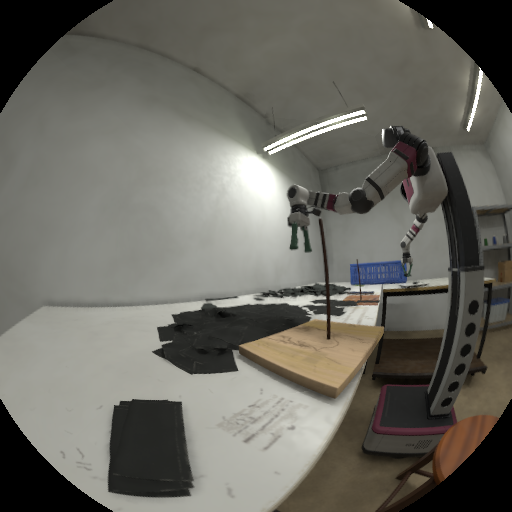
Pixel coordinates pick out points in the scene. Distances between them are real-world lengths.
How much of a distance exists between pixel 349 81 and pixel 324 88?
27.3cm

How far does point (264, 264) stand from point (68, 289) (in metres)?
1.248

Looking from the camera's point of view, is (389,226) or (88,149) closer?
(88,149)

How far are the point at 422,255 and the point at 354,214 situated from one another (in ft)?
3.865

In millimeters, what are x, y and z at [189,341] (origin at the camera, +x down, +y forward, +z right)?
(177, 318, -138)

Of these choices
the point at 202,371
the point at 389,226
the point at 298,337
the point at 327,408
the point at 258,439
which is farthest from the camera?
the point at 389,226

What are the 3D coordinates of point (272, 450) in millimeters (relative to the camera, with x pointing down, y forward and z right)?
(159, 80, 14)

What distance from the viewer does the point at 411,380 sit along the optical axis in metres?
0.719

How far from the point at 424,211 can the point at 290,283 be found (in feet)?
4.189

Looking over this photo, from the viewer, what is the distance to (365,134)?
1.599 metres

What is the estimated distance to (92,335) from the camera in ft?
0.824

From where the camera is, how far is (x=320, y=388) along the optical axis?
0.516 ft

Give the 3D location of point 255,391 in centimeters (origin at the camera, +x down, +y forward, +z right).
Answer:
(16.8, 17.4, -0.1)

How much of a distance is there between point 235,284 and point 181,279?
375 mm

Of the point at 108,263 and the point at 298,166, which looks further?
the point at 298,166

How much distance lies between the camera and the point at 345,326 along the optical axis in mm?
349

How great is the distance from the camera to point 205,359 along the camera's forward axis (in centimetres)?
25.3

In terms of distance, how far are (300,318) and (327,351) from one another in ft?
0.837

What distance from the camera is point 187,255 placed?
2.868ft

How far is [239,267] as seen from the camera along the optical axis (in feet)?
3.774

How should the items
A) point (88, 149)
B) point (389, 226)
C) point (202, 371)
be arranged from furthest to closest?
1. point (389, 226)
2. point (88, 149)
3. point (202, 371)

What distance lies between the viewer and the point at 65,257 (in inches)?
16.08

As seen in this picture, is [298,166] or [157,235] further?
[298,166]
